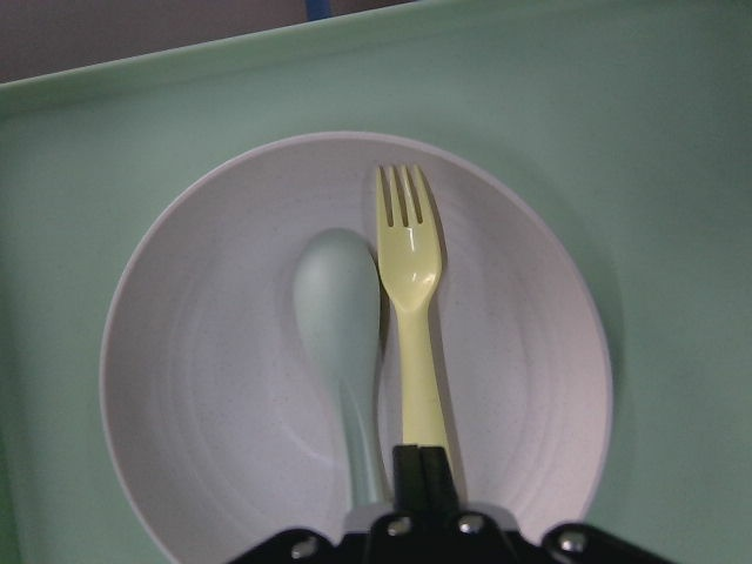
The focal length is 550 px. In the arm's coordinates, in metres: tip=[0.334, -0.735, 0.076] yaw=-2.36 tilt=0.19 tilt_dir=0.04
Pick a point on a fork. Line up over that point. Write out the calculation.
Fork: at (408, 234)
Where the gripper would land: (429, 431)
Offset right in the picture ≈ -0.007 m
Offset up in the picture ≈ 0.078 m
Picture right, in the arm's axes = (cos(yaw), sin(yaw)) = (cos(-2.36), sin(-2.36)) = (-0.710, -0.704)
Picture up, in the arm's axes = (-sin(yaw), cos(yaw)) = (0.704, -0.710)
Move = offset right × picture right + offset up × picture up = -0.007 × (-0.710, -0.704) + 0.078 × (0.704, -0.710) = (0.060, -0.050) m
New position = tip + move = (0.334, -0.735) + (0.060, -0.050) = (0.394, -0.785) m
Distance to move = √(0.060² + (-0.050)²) = 0.078 m
Already lined up (within 0.02 m)? 0.078 ≥ 0.02, so no
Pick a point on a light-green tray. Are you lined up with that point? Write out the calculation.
Light-green tray: at (606, 111)
Where the gripper would land: (429, 431)
Offset right in the picture ≈ 0.072 m
Offset up in the picture ≈ 0.125 m
Picture right, in the arm's axes = (cos(yaw), sin(yaw)) = (cos(-2.36), sin(-2.36)) = (-0.710, -0.704)
Picture up, in the arm's axes = (-sin(yaw), cos(yaw)) = (0.704, -0.710)
Move = offset right × picture right + offset up × picture up = 0.072 × (-0.710, -0.704) + 0.125 × (0.704, -0.710) = (0.037, -0.139) m
New position = tip + move = (0.334, -0.735) + (0.037, -0.139) = (0.371, -0.874) m
Distance to move = √(0.037² + (-0.139)²) = 0.144 m
Lined up (within 0.02 m)? 0.144 ≥ 0.02, so no
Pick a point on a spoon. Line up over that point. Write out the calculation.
Spoon: at (335, 287)
Where the gripper would land: (429, 431)
Offset right in the picture ≈ -0.036 m
Offset up in the picture ≈ 0.059 m
Picture right, in the arm's axes = (cos(yaw), sin(yaw)) = (cos(-2.36), sin(-2.36)) = (-0.710, -0.704)
Picture up, in the arm's axes = (-sin(yaw), cos(yaw)) = (0.704, -0.710)
Move = offset right × picture right + offset up × picture up = -0.036 × (-0.710, -0.704) + 0.059 × (0.704, -0.710) = (0.067, -0.017) m
New position = tip + move = (0.334, -0.735) + (0.067, -0.017) = (0.401, -0.752) m
Distance to move = √(0.067² + (-0.017)²) = 0.069 m
Already lined up (within 0.02 m)? 0.069 ≥ 0.02, so no
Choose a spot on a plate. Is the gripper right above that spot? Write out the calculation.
Plate: at (226, 441)
Where the gripper would land: (429, 431)
Offset right in the picture ≈ -0.090 m
Offset up in the picture ≈ -0.007 m
Picture right, in the arm's axes = (cos(yaw), sin(yaw)) = (cos(-2.36), sin(-2.36)) = (-0.710, -0.704)
Picture up, in the arm's axes = (-sin(yaw), cos(yaw)) = (0.704, -0.710)
Move = offset right × picture right + offset up × picture up = -0.090 × (-0.710, -0.704) + (-0.007) × (0.704, -0.710) = (0.059, 0.068) m
New position = tip + move = (0.334, -0.735) + (0.059, 0.068) = (0.393, -0.667) m
Distance to move = √(0.059² + 0.068²) = 0.090 m
Lined up (within 0.02 m)? 0.090 ≥ 0.02, so no
